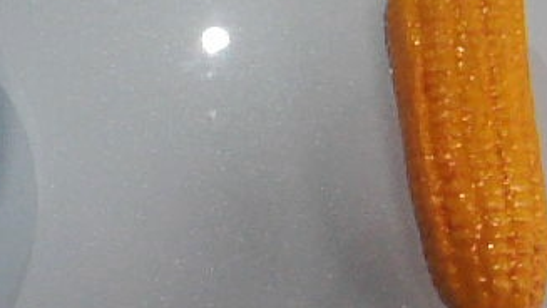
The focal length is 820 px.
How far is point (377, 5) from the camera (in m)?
0.310
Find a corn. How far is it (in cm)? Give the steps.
Position in the image: (452, 19)
Edges: (403, 142), (536, 127)
Size in the image = sqrt((536 - 403)^2 + (142 - 127)^2) = 134 px
Real size: about 4.0 cm
Distance from the camera = focal length * real size / size in the image = 820 * 4.0 / 134 = 24.5 cm
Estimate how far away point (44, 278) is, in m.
0.287
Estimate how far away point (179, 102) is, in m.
0.306
